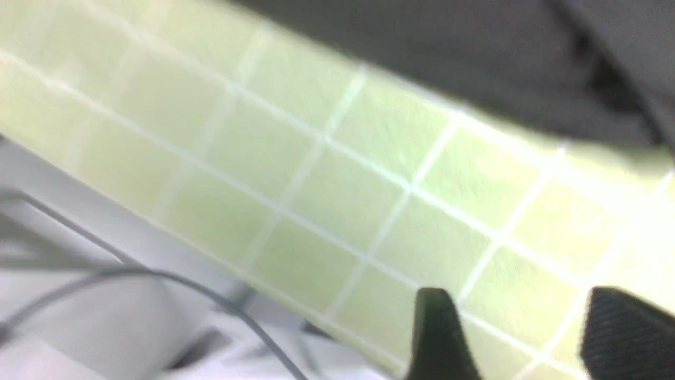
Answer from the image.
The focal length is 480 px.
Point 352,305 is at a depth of 0.244 m.
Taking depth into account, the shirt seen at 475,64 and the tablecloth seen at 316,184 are 0.094 m apart.
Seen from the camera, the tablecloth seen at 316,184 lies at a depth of 0.235 m.
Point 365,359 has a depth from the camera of 0.251 m.
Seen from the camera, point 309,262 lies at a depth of 0.241 m.
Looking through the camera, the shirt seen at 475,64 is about 0.221 m away.
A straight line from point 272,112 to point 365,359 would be 0.136 m long.
